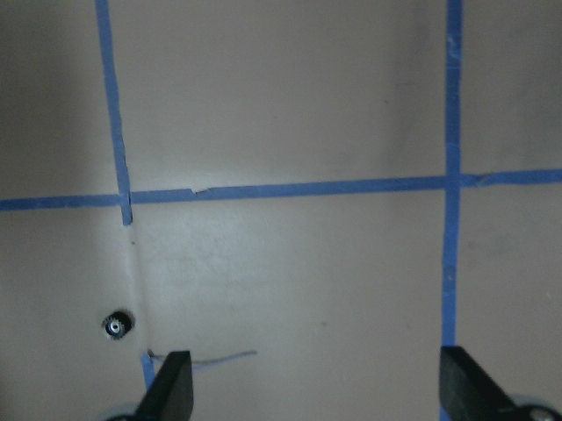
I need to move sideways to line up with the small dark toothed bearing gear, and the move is 15.0 cm to the left.
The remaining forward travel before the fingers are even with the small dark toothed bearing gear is 17.4 cm.
